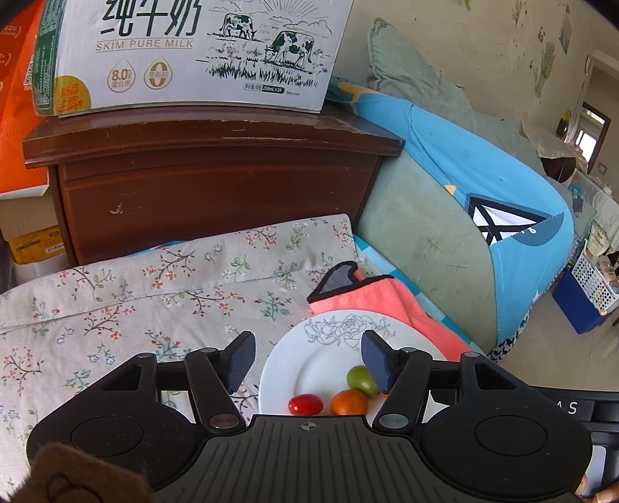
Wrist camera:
Query: From this vantage point, how far off is pixel 356,112, in mm?
Result: The camera is 469 millimetres from pixel 356,112.
Query: What's the camera's distance to pixel 452,294, in mm?
Result: 383 millimetres or so.
Query: Quick one: depth of pixel 434,87, in mm?
Result: I'd say 680 millimetres.
Query: Estimate how far from the lens pixel 403,118 is. Use mm.
Result: Depth: 396 millimetres.
